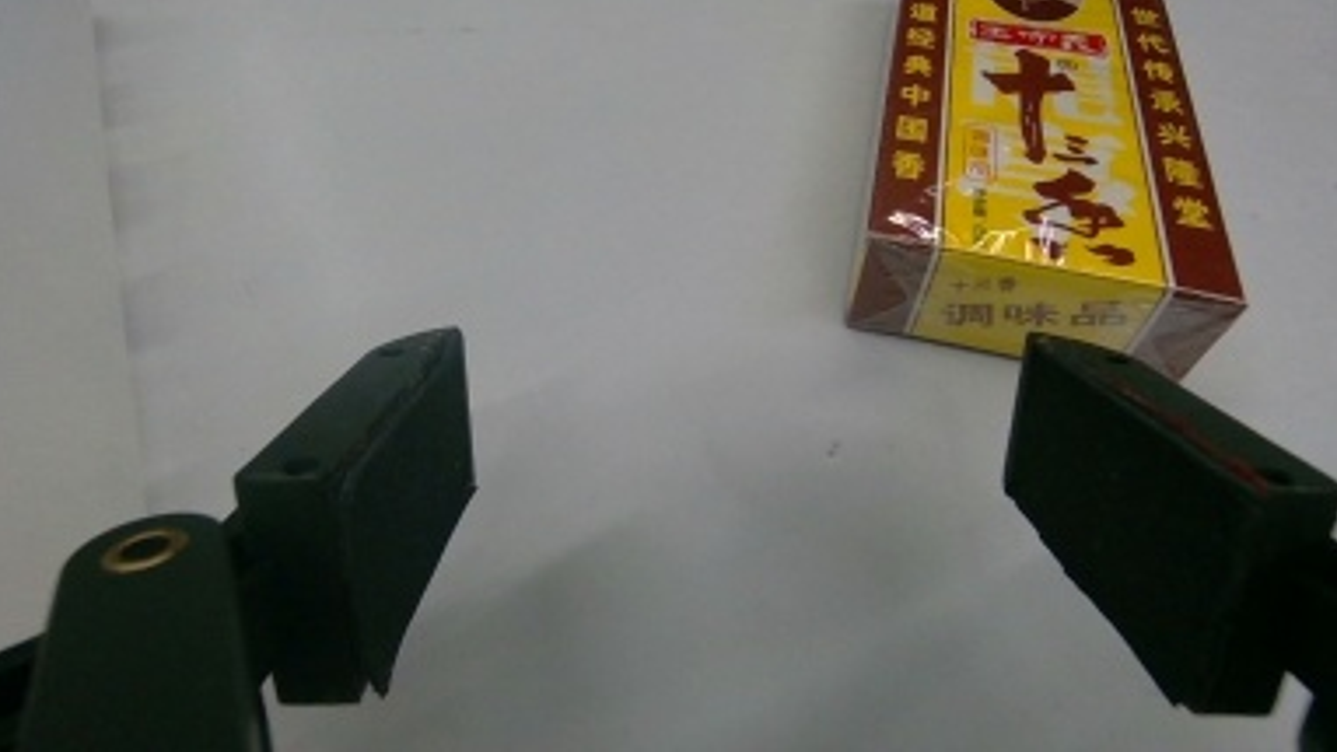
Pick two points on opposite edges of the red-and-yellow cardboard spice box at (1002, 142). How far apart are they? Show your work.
Real span ≈ 5.7 cm
Opposite edges: (882, 127), (1208, 169)
Apparent span = √((1208 - 882)² + (169 - 127)²) = 329 px
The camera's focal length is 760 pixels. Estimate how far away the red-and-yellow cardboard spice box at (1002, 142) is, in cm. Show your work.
Distance = focal length · real span / apparent span = 760 · 5.7 / 329 = 13.2 cm
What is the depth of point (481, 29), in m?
0.21
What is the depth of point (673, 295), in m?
0.15
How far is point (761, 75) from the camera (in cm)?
19.3
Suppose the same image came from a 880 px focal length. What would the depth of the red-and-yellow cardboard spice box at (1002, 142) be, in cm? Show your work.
Distance = focal length · real span / apparent span = 880 · 5.7 / 329 = 15.2 cm
